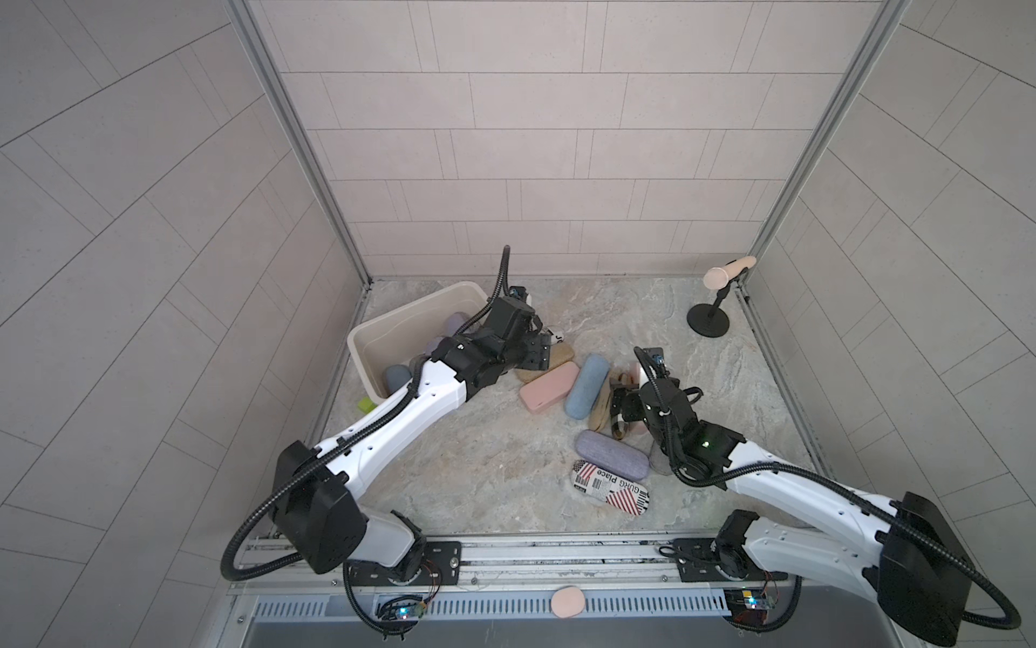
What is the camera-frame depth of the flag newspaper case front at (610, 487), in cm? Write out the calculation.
Physical span ~ 16.3 cm
Opposite edges: (572, 468), (647, 506)
Span in the image = sqrt((647 - 572)**2 + (506 - 468)**2) = 84 px
Focal length ~ 400 px
Depth = focal length * physical span / span in the image = 400 * 16.3 / 84 = 77.6 cm
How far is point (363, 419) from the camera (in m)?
0.459
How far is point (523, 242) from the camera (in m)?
1.169
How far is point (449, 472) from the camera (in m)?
0.851
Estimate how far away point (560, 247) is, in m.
1.185
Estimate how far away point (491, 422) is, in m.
0.925
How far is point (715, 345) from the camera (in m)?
1.070
